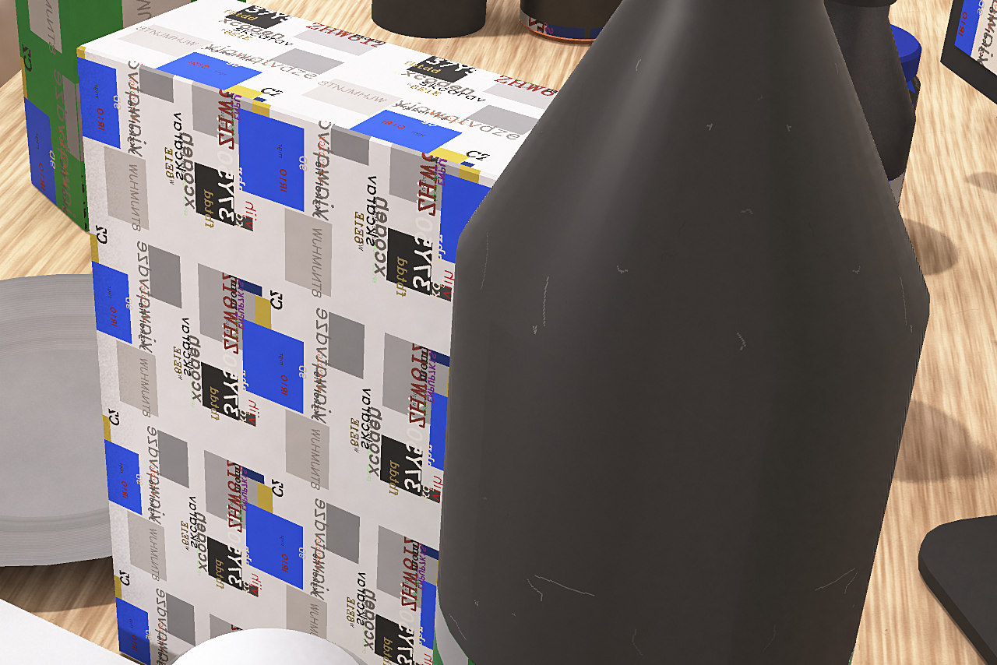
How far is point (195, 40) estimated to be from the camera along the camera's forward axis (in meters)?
0.45

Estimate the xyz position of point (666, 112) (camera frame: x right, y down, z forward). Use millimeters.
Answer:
(27, -36, 268)

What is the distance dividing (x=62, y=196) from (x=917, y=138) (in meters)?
0.49

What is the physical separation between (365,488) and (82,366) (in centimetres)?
27.7

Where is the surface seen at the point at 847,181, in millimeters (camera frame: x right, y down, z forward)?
(58, -25, 275)

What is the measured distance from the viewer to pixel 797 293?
269 millimetres

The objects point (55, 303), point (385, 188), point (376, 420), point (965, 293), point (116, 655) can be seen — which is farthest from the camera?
point (965, 293)

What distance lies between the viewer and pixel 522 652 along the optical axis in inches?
12.14

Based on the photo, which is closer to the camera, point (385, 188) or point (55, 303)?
point (385, 188)

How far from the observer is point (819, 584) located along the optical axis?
11.75 inches

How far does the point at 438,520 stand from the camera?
439 millimetres

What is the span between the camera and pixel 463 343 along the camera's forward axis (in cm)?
29.8

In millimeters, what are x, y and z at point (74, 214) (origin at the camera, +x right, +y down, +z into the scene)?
(-208, -58, 803)

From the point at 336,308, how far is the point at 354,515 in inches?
2.52

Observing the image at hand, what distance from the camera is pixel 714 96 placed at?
266 mm

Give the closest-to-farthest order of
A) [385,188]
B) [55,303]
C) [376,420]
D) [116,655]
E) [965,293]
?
1. [385,188]
2. [376,420]
3. [116,655]
4. [55,303]
5. [965,293]

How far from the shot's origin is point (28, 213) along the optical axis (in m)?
0.81

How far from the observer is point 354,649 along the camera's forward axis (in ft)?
1.57

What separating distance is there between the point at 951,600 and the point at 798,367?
0.34m

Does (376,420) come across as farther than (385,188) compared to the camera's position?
Yes

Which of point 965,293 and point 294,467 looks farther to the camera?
point 965,293

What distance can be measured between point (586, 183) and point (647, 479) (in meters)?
0.05

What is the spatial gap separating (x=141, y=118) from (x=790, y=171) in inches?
8.71
